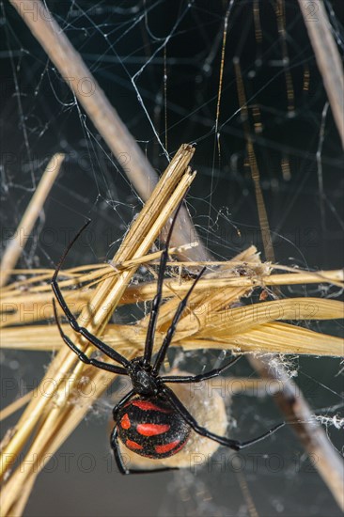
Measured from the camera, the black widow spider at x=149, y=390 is 11.1 cm away.
